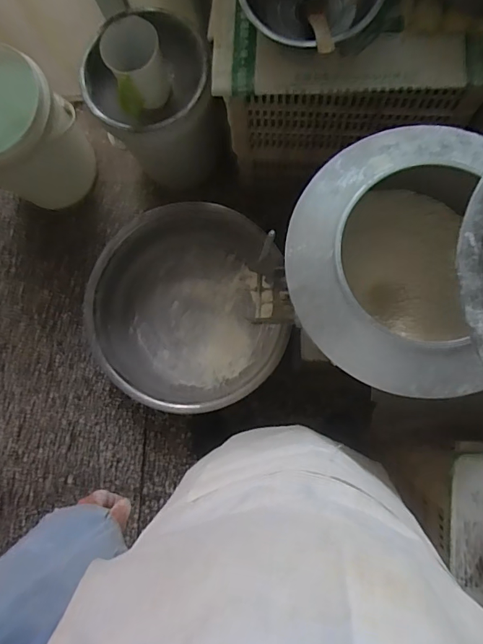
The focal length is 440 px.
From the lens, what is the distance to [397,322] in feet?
2.448

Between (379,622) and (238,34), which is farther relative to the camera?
(238,34)

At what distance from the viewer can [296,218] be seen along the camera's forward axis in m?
0.587

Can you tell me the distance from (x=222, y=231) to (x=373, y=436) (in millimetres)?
726

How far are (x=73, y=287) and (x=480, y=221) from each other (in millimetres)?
1207

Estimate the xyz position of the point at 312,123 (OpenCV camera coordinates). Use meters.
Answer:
(0.147, -0.411, 0.905)

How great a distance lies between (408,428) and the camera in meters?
1.175

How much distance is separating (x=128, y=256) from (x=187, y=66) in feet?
1.645

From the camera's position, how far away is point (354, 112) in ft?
2.797

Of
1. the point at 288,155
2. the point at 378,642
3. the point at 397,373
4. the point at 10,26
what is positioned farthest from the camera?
the point at 10,26

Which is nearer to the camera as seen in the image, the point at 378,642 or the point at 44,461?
the point at 378,642

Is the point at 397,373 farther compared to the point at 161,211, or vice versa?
the point at 161,211

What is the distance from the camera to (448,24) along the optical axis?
71.4cm

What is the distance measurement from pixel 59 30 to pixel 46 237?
58.7cm

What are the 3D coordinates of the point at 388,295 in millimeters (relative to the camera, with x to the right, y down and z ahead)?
(256, -47, 759)

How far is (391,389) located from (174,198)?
1.014 meters

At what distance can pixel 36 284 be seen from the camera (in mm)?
1354

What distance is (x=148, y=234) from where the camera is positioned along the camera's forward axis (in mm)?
1241

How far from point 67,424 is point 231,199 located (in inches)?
33.83

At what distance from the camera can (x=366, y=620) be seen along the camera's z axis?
18.6cm

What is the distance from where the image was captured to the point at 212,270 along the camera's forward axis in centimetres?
131.1

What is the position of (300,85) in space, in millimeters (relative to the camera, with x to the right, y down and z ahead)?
(101, -404, 744)

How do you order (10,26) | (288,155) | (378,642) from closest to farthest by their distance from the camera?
(378,642) → (288,155) → (10,26)
